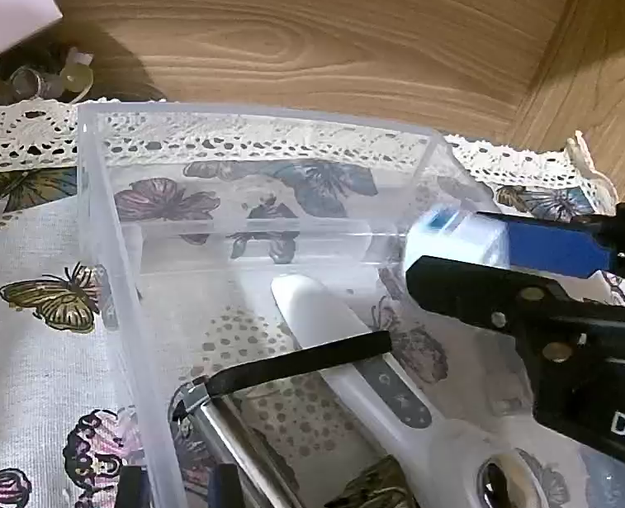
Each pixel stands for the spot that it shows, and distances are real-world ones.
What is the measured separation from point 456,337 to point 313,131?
0.122 metres

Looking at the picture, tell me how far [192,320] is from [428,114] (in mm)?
335

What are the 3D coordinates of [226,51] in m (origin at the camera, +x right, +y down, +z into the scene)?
(-0.052, -0.144, 0.337)

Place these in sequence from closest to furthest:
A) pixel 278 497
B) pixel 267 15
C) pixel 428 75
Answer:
1. pixel 278 497
2. pixel 267 15
3. pixel 428 75

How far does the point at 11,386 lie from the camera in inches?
5.80

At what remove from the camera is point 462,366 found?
23.5cm

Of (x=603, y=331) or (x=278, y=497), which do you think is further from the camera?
(x=278, y=497)

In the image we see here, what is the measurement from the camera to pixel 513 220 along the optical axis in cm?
17.7

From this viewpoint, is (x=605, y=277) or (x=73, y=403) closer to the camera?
(x=73, y=403)

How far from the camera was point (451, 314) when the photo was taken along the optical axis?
15.7cm

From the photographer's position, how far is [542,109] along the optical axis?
456 mm

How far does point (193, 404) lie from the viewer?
156mm

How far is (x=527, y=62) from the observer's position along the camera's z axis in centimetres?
44.4

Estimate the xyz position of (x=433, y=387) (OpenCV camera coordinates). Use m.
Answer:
(0.056, 0.057, 0.219)

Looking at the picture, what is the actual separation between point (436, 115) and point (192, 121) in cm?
32.7

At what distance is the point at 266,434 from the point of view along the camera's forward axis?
17.2cm

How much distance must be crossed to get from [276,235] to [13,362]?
0.436 feet

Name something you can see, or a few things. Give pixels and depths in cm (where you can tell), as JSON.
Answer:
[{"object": "clear plastic bin", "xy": [264, 116]}, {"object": "black handle", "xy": [302, 363], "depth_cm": 16.8}, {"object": "white travel adaptor", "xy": [458, 238], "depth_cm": 16.6}]
